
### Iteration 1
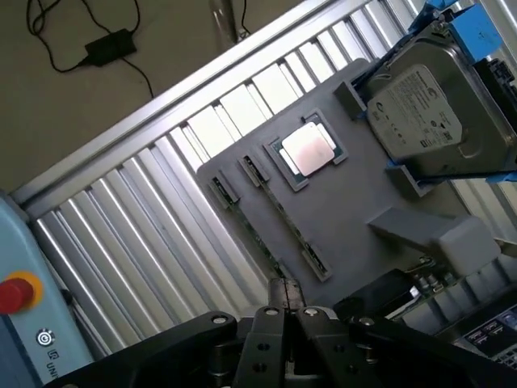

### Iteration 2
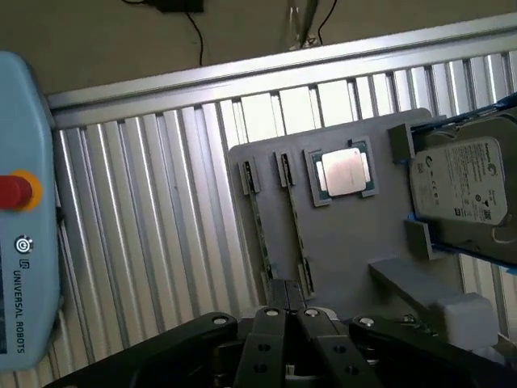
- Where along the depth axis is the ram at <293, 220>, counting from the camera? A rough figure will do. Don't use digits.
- Thirty-two centimetres
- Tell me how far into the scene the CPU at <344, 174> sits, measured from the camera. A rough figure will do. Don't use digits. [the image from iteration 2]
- Thirty-one centimetres
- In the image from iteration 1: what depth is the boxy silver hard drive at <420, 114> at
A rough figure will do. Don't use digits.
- Twenty-three centimetres
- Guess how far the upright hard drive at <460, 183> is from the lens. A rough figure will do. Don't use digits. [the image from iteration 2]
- Twenty-four centimetres
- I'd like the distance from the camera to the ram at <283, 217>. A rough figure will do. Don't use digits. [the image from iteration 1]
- Thirty-two centimetres
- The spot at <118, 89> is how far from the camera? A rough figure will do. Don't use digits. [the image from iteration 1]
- One hundred seventeen centimetres
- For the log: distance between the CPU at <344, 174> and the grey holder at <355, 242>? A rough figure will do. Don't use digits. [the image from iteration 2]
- Seven centimetres
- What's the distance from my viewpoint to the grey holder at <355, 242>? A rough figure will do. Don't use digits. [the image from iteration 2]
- Thirty-two centimetres
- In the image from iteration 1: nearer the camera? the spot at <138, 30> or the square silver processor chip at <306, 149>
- The square silver processor chip at <306, 149>
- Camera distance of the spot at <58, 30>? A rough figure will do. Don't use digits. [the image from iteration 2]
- One hundred sixteen centimetres
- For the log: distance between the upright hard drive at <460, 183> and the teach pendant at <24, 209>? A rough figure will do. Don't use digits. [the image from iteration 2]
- Thirty-seven centimetres
